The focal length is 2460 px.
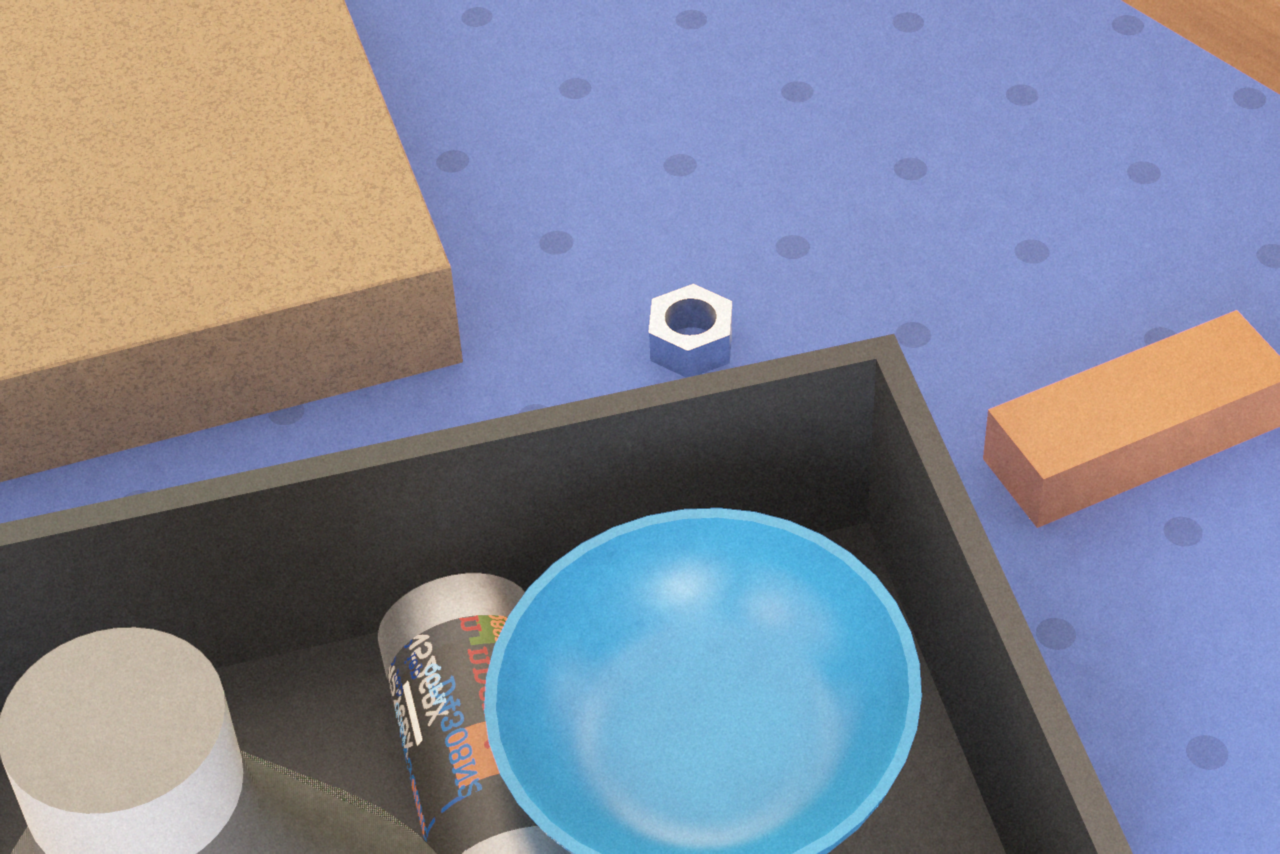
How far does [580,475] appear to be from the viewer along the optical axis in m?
0.69

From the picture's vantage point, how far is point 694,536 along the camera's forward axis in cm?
66.0

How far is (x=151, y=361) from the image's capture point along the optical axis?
0.75 metres

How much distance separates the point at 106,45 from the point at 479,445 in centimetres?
25.6

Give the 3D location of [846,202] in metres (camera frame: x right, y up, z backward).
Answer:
(0.071, 0.077, -0.842)

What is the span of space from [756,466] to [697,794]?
0.11 meters

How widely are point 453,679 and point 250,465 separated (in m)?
0.15

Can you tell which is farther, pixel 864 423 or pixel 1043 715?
pixel 864 423

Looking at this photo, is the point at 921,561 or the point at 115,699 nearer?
the point at 115,699

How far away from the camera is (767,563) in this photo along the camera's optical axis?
0.66 meters

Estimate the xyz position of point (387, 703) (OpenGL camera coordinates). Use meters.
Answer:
(-0.072, -0.079, -0.705)

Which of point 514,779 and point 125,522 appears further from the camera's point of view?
point 125,522

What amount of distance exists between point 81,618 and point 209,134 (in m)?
0.20

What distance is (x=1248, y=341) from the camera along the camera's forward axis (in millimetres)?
761

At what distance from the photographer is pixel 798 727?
2.127ft

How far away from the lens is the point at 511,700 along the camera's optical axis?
637mm

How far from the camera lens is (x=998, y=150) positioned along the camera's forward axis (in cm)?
85.7
